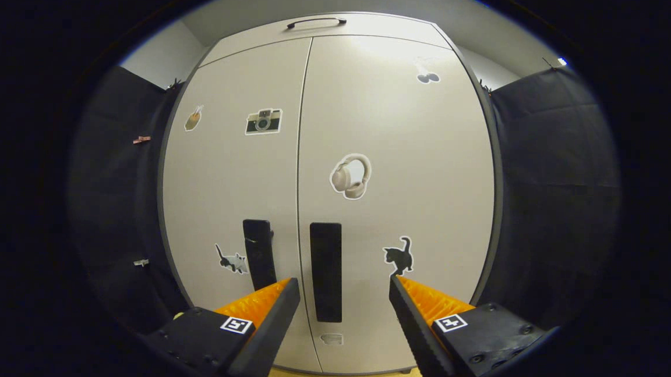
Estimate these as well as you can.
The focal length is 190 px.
camera depth of the spot at (428, 75): 20.5 cm
point-to-point distance the spot at (198, 133)–the spot at (372, 79): 28.2 cm
the spot at (255, 198) depth from viewpoint: 21.9 cm
straight-line distance the spot at (428, 75) to the spot at (255, 198): 31.5 cm
distance the spot at (281, 173) to the spot at (228, 242): 13.3 cm
camera-to-spot at (372, 79) distance: 21.2 cm
the spot at (228, 242) z-depth: 21.8 cm
